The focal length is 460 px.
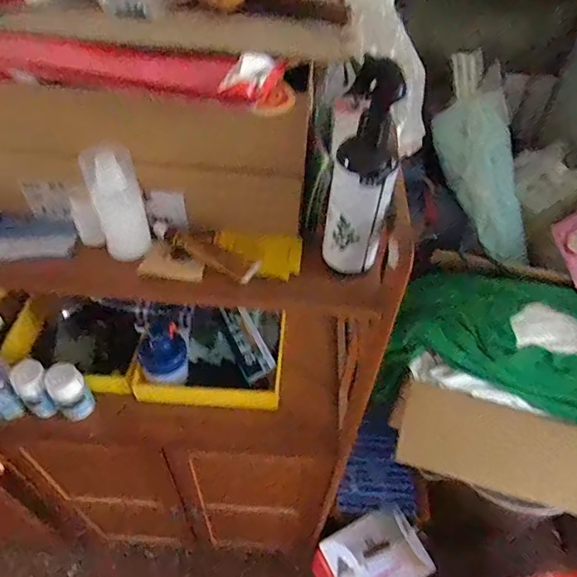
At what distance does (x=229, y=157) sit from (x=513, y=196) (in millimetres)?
927

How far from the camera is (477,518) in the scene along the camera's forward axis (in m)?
1.236

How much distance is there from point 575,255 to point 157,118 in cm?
92.4

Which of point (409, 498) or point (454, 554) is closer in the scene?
point (409, 498)

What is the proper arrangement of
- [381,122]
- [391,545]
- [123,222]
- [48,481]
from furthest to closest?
[391,545], [48,481], [123,222], [381,122]

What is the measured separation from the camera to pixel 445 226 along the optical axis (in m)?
1.201

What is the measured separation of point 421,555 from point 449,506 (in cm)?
19.5

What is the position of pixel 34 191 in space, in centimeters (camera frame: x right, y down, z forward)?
(-26.7, -10.2, 48.9)

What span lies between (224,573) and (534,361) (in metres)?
0.983

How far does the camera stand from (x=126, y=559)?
1280mm

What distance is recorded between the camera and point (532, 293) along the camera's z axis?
960 millimetres

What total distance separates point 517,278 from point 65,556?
136.0 centimetres

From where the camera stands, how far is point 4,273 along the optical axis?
18.02 inches

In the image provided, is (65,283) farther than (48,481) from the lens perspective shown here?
No

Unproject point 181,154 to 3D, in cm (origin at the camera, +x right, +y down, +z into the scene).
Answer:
(-10.8, -13.5, 46.8)

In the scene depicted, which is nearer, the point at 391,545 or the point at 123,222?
the point at 123,222

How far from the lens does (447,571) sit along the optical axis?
127.1cm

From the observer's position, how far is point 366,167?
394 millimetres

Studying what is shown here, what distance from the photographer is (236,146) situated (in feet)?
1.498

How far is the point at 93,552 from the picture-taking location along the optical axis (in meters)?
1.277

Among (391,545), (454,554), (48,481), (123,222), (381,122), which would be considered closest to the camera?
(381,122)

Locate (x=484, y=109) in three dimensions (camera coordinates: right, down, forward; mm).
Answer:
(496, -452, 1159)

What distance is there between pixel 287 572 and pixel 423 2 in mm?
1648
